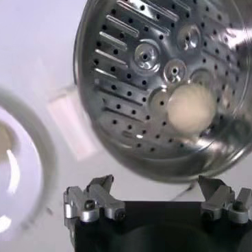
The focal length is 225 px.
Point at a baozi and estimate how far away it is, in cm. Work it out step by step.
Position in the image: (191, 106)
Endpoints: (169, 98), (212, 119)
Span in the image = √((212 − 169)² + (119 − 98)²) = 48 px
Real span ≈ 7.5 cm
Depth = focal length × real span ÷ span in the image = 225 × 7.5 ÷ 48 = 35.2 cm
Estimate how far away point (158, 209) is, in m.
0.16
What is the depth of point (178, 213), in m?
0.15
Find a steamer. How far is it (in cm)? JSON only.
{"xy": [130, 42], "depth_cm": 32.2}
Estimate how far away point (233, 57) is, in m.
0.38
